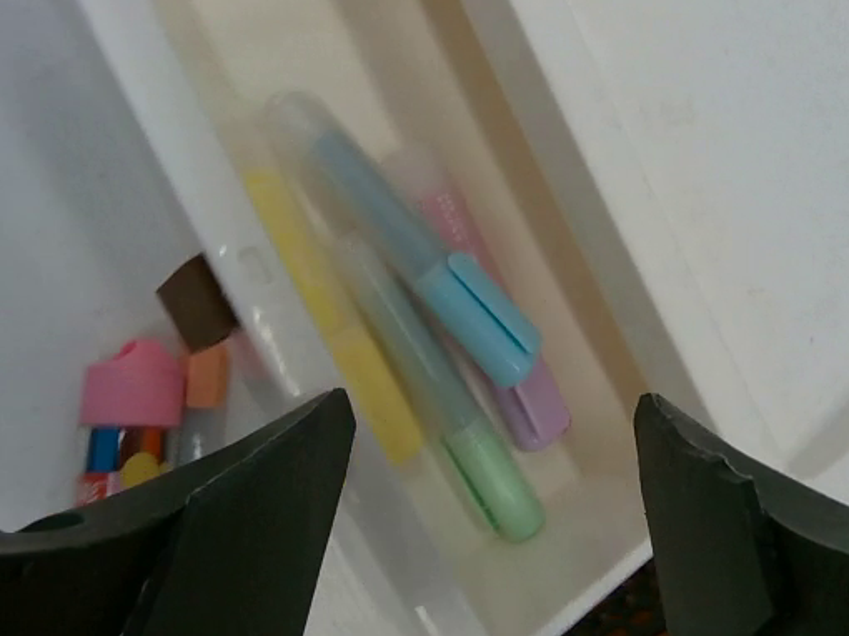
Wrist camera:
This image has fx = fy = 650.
from the camera's view, the green highlighter at [476, 450] is, relative to the pink cap at [132, 388], on the right.
The horizontal direction the translucent blue highlighter at [473, 308] must move in the image to reach the pink cap at [132, 388] is left.
The way the green highlighter at [476, 450] must go, vertically in the frame, to land at the translucent blue highlighter at [473, 308] is up.
